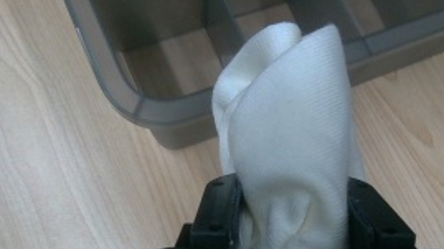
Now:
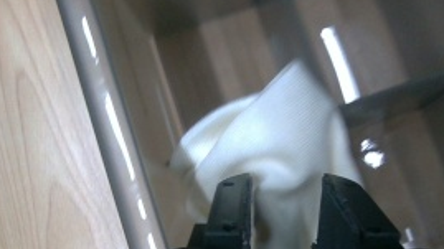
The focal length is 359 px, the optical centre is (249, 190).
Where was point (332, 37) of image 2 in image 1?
out of view
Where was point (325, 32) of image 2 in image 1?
out of view
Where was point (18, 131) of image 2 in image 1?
out of view
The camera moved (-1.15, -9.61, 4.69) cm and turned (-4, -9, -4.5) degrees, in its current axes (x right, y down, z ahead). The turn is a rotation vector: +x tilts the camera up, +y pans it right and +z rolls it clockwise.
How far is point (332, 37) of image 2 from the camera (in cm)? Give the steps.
In image 1: out of view, so can't triangulate
Estimated depth ≈ 17.4 cm
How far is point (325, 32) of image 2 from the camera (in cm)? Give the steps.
In image 1: out of view, so can't triangulate
Estimated depth ≈ 17.4 cm
